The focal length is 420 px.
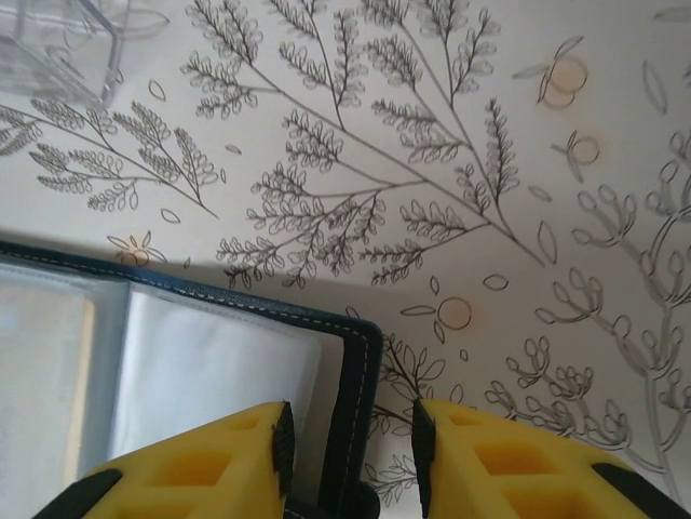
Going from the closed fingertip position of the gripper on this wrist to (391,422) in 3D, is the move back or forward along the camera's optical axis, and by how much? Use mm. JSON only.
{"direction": "forward", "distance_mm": 26}

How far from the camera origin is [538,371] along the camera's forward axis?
0.374 ft

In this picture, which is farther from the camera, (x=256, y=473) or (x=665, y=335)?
(x=665, y=335)

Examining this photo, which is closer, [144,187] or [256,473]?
[256,473]

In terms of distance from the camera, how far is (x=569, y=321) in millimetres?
112

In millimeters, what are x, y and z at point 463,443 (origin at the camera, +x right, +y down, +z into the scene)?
(19, 31, 70)

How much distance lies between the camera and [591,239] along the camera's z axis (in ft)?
0.364

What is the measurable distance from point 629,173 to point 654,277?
0.028 meters

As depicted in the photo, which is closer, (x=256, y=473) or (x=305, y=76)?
(x=256, y=473)

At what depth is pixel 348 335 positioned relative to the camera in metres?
0.096

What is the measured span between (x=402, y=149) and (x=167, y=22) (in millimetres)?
78

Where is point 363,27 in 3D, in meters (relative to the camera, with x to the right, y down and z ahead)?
(0.004, -0.064, 0.115)

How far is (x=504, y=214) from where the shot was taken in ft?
0.372

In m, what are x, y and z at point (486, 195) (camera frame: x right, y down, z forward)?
(0.037, -0.017, 0.114)

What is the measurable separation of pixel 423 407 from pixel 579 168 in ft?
0.245

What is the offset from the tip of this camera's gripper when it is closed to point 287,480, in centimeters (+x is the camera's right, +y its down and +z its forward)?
(-1.5, 1.4, 0.1)

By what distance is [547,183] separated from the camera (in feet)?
0.366

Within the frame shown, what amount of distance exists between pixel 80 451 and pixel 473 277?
0.390 ft

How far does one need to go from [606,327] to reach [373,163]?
0.076 metres

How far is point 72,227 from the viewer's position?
0.419ft

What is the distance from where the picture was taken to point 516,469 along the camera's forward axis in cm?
7.3

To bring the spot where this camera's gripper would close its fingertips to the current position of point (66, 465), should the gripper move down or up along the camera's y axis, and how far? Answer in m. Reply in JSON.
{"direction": "down", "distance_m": 0.022}

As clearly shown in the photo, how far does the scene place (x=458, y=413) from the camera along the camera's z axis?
0.083m

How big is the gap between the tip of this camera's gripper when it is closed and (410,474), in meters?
0.040

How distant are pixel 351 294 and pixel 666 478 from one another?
97 mm
